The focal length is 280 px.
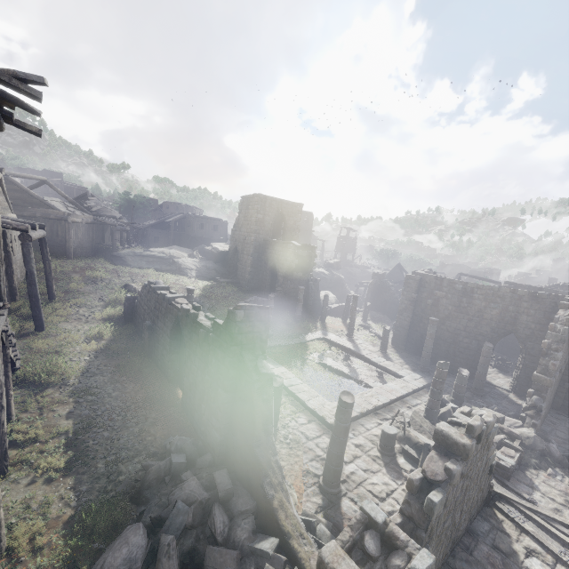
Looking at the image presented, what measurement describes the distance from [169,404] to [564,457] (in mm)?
17221

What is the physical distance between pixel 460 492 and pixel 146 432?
32.5ft

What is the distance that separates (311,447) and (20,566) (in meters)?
8.58

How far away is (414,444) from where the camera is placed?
12.3 metres

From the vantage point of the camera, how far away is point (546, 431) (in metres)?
14.8

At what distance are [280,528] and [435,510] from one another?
3.52 m

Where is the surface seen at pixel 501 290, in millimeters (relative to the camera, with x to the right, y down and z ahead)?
(14995, 399, 19625)

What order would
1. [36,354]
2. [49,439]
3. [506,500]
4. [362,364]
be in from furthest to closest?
[362,364] > [36,354] > [506,500] > [49,439]

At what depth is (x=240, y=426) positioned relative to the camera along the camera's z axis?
321 inches

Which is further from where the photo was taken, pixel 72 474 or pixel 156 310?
pixel 156 310

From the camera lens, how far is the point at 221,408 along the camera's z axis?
8.53 m

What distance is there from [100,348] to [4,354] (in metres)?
6.74

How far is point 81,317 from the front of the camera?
18.7m

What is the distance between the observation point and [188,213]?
1695 inches

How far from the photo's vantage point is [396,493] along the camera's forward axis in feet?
31.8

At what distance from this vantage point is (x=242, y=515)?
23.7 ft

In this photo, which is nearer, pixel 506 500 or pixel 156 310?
pixel 506 500

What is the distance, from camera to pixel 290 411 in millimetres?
13539

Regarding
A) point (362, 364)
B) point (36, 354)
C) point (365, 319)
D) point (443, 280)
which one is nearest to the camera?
point (36, 354)

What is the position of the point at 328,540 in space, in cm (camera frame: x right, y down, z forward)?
(113, 655, 729)

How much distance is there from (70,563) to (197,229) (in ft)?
131

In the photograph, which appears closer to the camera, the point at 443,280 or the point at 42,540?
the point at 42,540

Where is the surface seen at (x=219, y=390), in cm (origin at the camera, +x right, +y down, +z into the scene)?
(-196, 319, 855)
